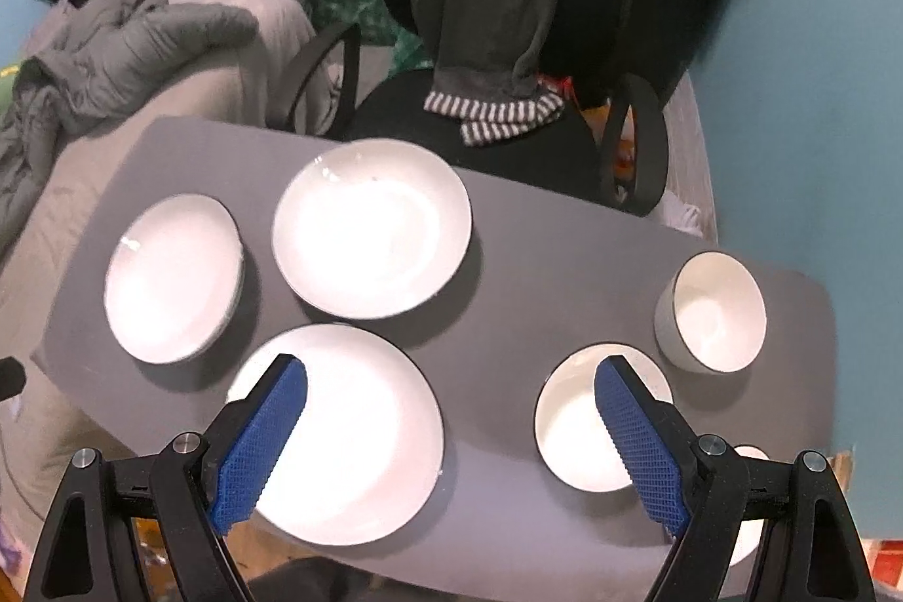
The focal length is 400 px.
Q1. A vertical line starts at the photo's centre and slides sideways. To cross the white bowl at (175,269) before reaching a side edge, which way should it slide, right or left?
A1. Left.

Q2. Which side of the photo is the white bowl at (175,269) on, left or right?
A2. Left.

